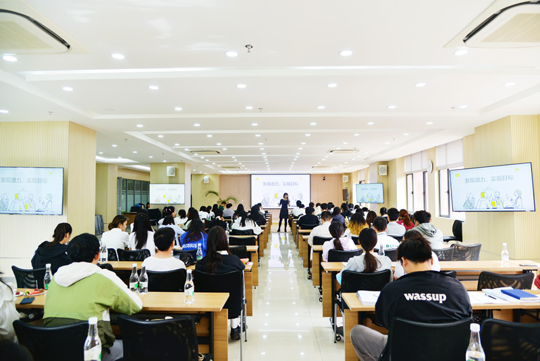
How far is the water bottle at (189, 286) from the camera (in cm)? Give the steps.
Edges: (189, 269), (189, 304)
Physical size ≈ 25.1 cm
Size in pixels = 304 − 269 = 35 px
Focal length ≈ 360 px
Distance = focal length × physical size / size in pixels = 360 × 25.1 / 35 = 258.2 cm
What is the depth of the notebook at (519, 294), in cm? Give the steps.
Edges: (501, 289), (537, 299)
Physical size ≈ 31.6 cm
Size in pixels = √((537 − 501)² + (299 − 289)²) = 37 px
Distance = focal length × physical size / size in pixels = 360 × 31.6 / 37 = 307.5 cm
